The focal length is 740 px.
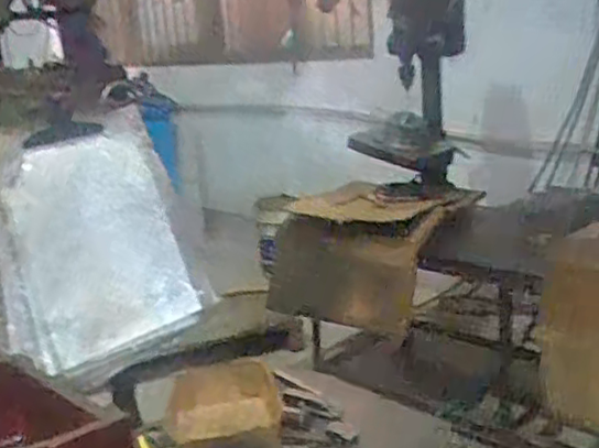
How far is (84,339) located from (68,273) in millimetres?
85

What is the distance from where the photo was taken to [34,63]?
1027 mm

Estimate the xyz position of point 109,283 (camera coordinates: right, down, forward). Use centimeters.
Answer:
(-24.5, 7.7, 94.9)

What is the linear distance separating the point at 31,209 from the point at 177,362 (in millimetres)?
275

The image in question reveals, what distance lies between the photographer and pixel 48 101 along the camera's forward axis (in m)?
1.003

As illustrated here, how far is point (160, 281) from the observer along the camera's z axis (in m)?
0.992

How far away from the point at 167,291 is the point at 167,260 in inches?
1.65

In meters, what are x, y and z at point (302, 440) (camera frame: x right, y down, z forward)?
(0.003, 0.259, 0.887)

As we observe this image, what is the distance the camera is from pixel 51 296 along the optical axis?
907mm

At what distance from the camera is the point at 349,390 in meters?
1.062

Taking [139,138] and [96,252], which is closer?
[96,252]

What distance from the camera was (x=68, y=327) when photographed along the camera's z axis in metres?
0.918

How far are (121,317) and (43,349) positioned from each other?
0.347 ft

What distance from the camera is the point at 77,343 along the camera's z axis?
0.920 metres

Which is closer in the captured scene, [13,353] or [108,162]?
[13,353]

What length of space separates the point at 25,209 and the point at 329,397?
0.464m

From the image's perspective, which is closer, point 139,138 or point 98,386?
point 98,386

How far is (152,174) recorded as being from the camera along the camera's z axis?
103.6cm

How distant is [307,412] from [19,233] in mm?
420

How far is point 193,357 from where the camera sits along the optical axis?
3.225ft

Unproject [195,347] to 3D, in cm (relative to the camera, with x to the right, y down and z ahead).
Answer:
(-13.9, 16.5, 98.9)
